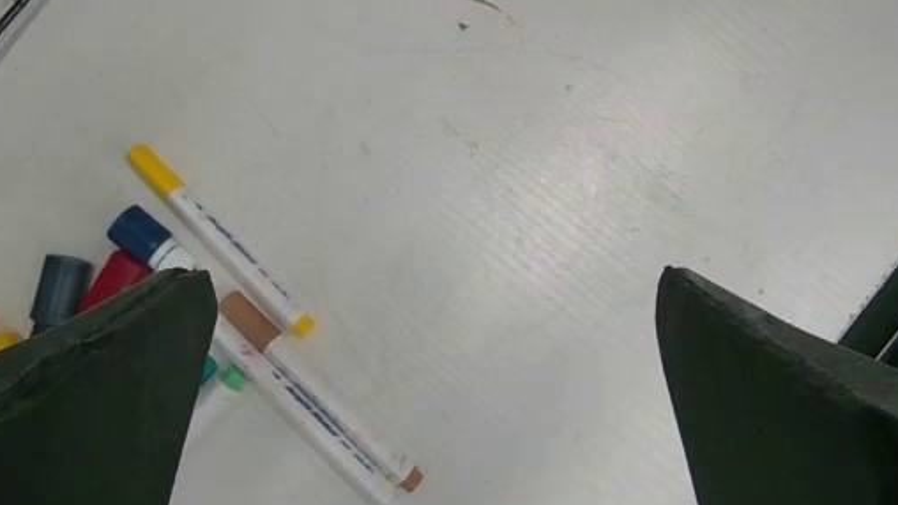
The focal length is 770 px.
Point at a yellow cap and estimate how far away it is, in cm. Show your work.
Position in the image: (159, 175)
Endpoints: (131, 149), (174, 191)
Size in the image = √((174 − 131)² + (191 − 149)²) = 60 px
Actual size ≈ 3.0 cm
Depth = focal length × actual size ÷ size in the image = 770 × 3.0 ÷ 60 = 38.5 cm
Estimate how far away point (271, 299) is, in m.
0.36
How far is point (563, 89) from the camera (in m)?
0.38
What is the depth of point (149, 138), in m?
0.38
